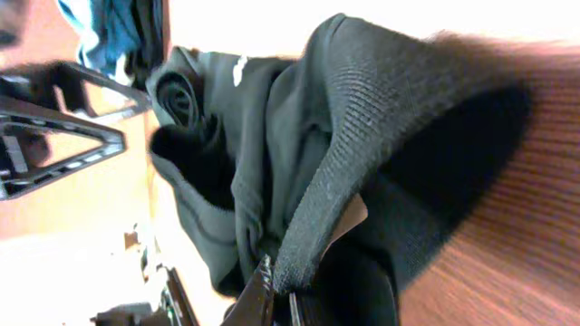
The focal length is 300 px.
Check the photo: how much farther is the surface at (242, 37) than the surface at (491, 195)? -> Something like 15.9 centimetres.
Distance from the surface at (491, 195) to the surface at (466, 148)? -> Roughly 1.8 centimetres.
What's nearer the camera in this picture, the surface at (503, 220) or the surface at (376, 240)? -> the surface at (503, 220)
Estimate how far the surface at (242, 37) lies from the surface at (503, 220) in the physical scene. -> I'd say 23.6 centimetres.
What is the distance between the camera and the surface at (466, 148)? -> 10.2 centimetres from the camera.
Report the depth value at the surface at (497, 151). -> Somewhere near 9.7 centimetres.
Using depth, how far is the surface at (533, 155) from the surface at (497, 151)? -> Looks like 0.9 centimetres.
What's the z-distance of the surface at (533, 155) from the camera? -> About 9.0 centimetres.
